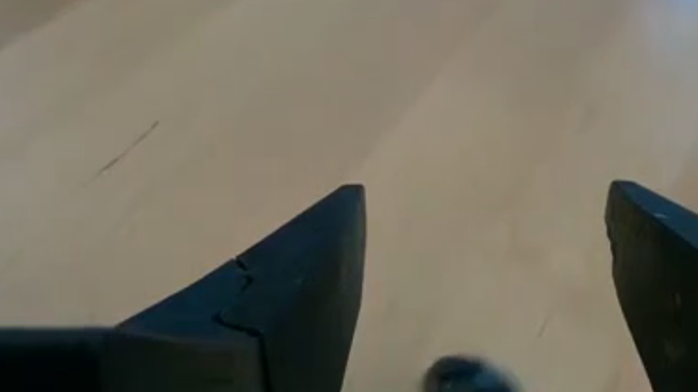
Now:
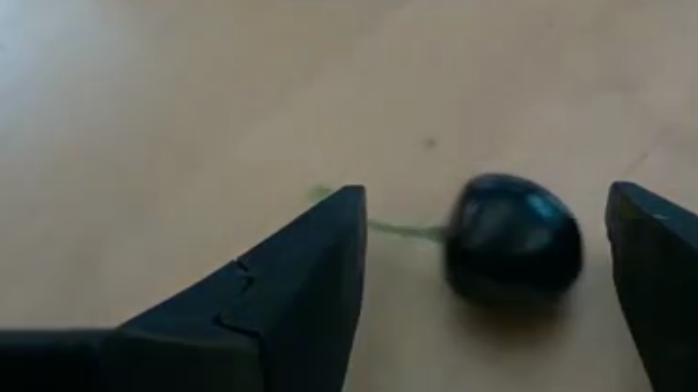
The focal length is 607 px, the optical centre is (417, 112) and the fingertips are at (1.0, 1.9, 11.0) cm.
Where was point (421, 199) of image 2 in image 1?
[393, 370]
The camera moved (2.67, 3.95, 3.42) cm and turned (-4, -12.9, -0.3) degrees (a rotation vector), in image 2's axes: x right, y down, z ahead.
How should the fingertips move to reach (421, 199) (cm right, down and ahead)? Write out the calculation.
Same point in image 1: (393, 370)
Lens distortion: small
Without the rotation = (393, 370) rotated by (4, 12.9, 0.3) degrees = (529, 325)
Parallax in y = 325 - 199 = 126 px
Pixels from centre = 325 - 112 = 213 px
Depth = (focal length * move down - pixels from centre * move ahead) / parallax = (607 * 3.95 - 213 * 3.42) / 126 = (2397.65 - 728.46) / 126 = 1669.19 / 126 = 13.2 cm
Right of the camera = (x - centre x) * depth / focal length = (421 - 417) * 13.2 / 607 = 0.1 cm
Down from the camera = (y - centre y) * depth / focal length = (199 - 112) * 13.2 / 607 = 1.9 cm
Offset = (right, down, depth) - fingertips = (0.1, 1.9, 13.2) - (1.0, 1.9, 11.0) = (-0.9, 0.0, 2.2) cm
Is that point where the fingertips would close? no
